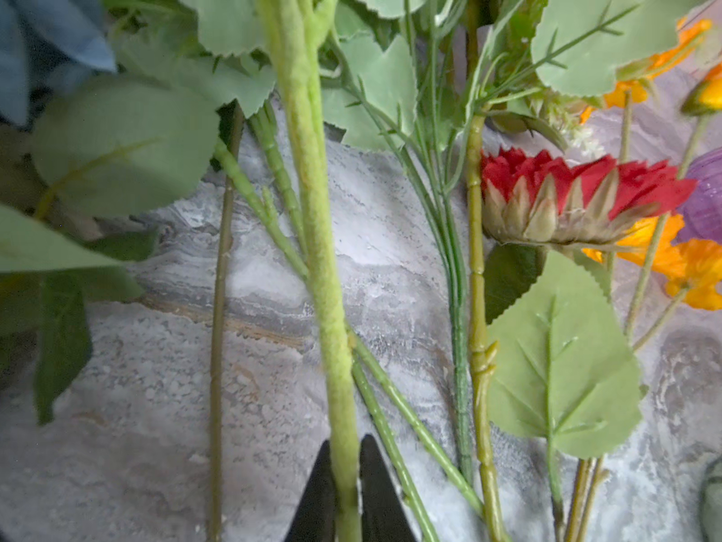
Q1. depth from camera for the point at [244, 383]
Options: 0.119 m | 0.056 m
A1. 0.119 m

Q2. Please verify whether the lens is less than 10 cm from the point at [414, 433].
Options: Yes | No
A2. No

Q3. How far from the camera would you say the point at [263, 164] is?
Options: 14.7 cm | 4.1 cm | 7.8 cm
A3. 14.7 cm

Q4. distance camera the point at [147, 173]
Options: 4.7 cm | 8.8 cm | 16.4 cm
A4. 8.8 cm

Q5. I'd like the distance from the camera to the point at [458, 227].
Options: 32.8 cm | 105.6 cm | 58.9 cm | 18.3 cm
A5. 18.3 cm

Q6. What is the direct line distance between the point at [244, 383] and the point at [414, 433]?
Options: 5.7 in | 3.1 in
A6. 3.1 in

